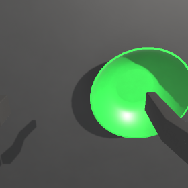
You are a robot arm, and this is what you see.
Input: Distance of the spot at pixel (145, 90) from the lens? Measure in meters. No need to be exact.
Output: 0.32 m
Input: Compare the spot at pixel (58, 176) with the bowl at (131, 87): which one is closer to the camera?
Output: the bowl at (131, 87)
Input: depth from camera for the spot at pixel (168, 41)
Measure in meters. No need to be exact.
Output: 0.28 m
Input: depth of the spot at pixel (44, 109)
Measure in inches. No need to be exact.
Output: 13 in
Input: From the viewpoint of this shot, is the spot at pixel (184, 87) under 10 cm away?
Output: no
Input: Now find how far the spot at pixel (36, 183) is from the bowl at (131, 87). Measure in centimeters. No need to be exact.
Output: 33 cm
